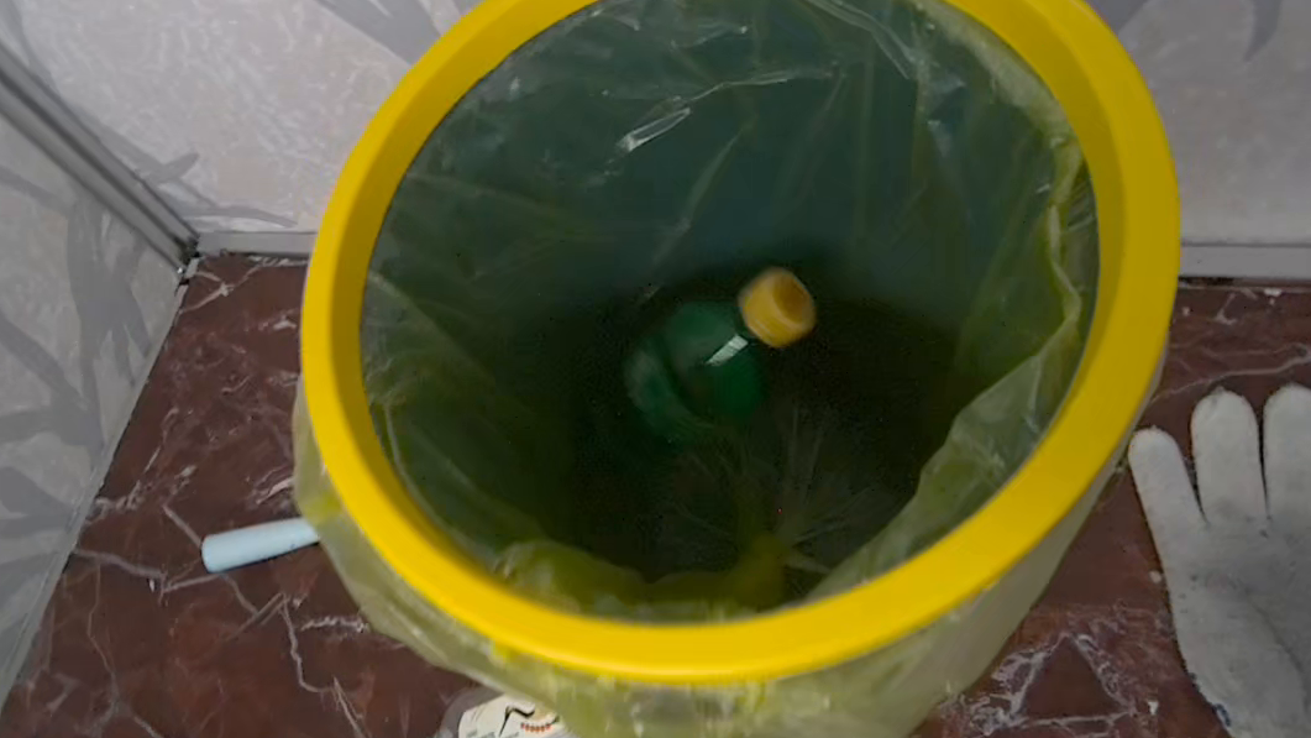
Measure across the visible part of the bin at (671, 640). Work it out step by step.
True size ≈ 27.3 cm
Edges: (377, 112), (1089, 510)
Size in the image = √((1089 − 377)² + (510 − 112)²) = 816 px
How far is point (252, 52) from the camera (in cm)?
60.3
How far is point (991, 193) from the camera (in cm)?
29.9
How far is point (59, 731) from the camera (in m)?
0.629
